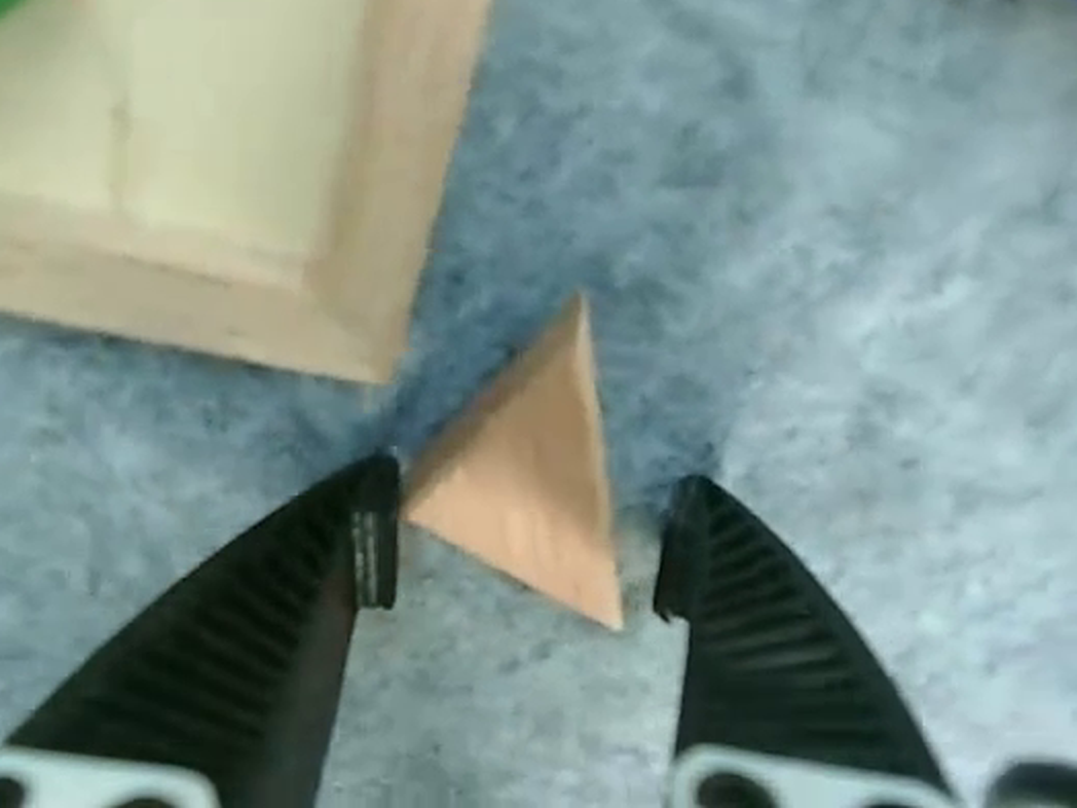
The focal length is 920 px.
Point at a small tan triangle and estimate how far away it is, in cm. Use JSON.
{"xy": [523, 469], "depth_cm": 10.4}
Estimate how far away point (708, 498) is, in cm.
10.9
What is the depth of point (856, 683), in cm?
8.4
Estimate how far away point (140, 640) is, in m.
0.088
